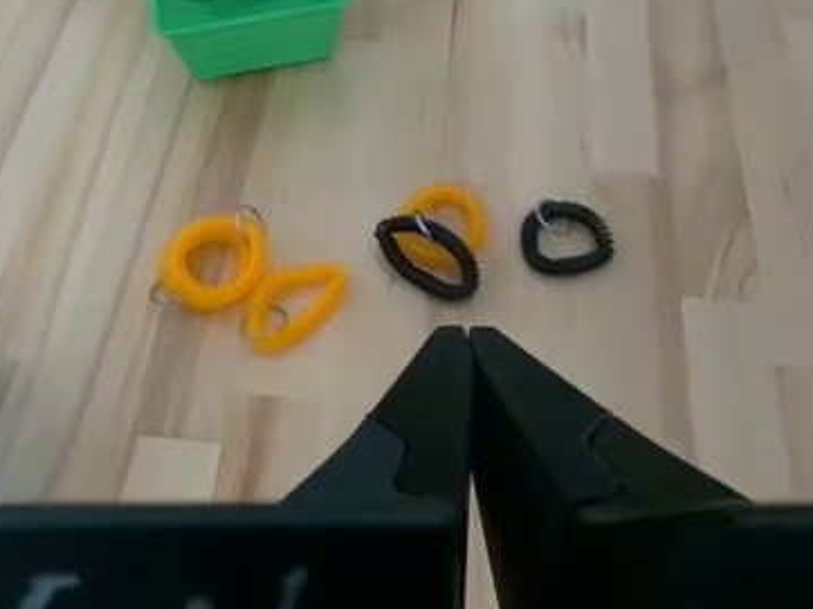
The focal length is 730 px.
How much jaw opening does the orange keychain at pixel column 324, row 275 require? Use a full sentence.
From the image, the width of the orange keychain at pixel column 324, row 275 is estimated at 1.5 in.
